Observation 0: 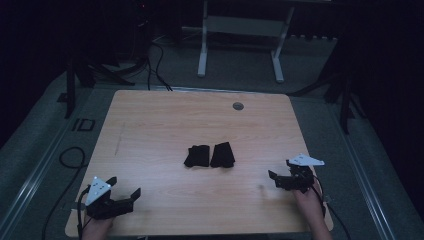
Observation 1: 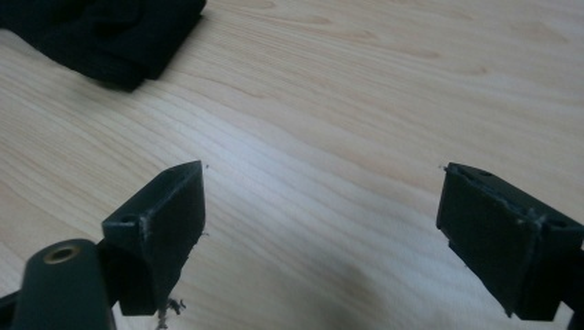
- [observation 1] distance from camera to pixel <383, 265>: 13.4 centimeters
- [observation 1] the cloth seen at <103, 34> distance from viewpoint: 19.5 centimeters
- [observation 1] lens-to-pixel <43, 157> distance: 16.7 centimeters
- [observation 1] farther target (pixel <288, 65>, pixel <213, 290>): pixel <288, 65>
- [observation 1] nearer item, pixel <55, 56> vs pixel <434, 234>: pixel <434, 234>
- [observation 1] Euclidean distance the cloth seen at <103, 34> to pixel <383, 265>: 21.9 centimeters
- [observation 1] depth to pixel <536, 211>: 6.5 centimeters
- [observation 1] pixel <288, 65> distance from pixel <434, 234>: 14.0 centimeters
